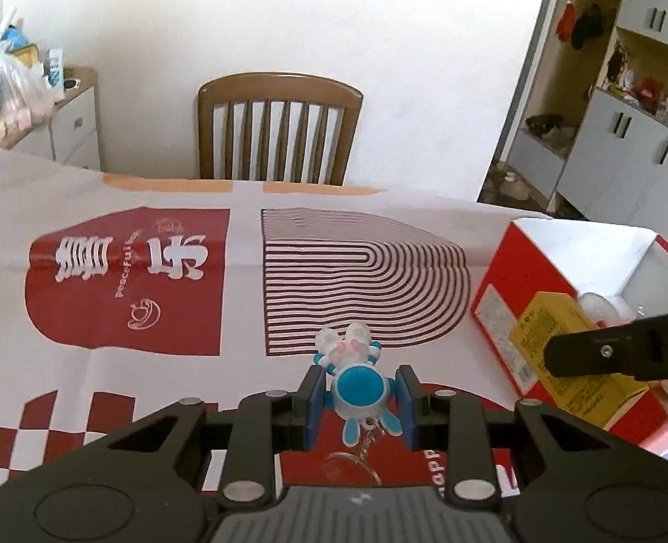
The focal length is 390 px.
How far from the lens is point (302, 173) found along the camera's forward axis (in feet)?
3.911

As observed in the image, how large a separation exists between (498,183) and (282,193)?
8.215ft

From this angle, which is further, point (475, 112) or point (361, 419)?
point (475, 112)

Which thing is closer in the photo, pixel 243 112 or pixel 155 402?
pixel 155 402

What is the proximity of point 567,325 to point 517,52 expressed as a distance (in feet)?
4.048

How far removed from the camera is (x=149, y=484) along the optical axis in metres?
0.057

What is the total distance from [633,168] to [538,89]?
116.9 centimetres

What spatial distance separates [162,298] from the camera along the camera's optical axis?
0.321m

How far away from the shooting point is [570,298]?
6.88 inches

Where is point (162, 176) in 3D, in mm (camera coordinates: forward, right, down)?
(1111, -531, -291)

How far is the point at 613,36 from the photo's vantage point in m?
1.661

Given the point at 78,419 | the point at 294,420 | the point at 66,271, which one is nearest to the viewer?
the point at 294,420

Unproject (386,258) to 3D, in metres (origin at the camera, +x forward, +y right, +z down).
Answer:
(0.402, 0.053, -0.014)

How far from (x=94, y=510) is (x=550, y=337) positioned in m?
0.173

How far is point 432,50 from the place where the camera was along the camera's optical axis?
1.008m

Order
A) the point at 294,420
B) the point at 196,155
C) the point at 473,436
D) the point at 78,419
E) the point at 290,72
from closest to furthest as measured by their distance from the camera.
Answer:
the point at 473,436
the point at 294,420
the point at 78,419
the point at 290,72
the point at 196,155

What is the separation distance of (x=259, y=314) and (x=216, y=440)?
0.790 ft

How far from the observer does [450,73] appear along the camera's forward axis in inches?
41.85

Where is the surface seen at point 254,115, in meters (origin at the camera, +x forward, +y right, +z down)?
(1.039, -0.229, -0.438)

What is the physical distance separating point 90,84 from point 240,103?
17.45 inches

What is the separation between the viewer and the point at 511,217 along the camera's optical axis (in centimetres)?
55.9

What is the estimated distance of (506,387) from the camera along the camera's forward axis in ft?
1.000
